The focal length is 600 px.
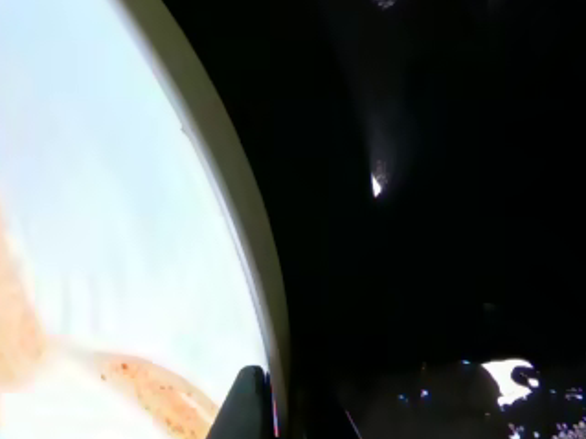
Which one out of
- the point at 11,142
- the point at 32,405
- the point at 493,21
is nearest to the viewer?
the point at 493,21

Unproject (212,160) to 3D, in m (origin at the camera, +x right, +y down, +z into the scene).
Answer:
(-0.012, -0.008, 0.084)

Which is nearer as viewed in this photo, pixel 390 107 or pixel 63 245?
pixel 390 107

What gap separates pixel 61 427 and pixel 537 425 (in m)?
0.100

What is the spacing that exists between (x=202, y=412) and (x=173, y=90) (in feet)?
0.201

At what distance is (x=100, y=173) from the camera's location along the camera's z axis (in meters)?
0.097

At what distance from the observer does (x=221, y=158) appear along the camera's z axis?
85 millimetres

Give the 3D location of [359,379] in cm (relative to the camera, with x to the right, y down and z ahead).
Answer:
(1.1, 2.7, 10.1)

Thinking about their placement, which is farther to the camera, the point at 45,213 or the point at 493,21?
the point at 45,213

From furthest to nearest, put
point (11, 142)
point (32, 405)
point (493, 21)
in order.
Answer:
1. point (32, 405)
2. point (11, 142)
3. point (493, 21)

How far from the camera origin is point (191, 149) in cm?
8.7

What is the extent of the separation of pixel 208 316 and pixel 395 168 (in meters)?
0.041

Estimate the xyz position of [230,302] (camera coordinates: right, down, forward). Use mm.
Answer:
(-10, 13, 97)

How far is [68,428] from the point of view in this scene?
134 mm

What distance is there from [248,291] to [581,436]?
5.3 centimetres

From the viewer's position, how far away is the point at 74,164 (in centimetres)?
9.8

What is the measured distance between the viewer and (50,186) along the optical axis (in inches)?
4.04

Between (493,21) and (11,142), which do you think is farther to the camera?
(11,142)

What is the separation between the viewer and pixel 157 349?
110 mm

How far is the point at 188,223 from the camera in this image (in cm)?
9.4

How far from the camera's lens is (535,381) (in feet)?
0.289

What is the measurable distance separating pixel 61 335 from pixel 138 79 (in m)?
0.061
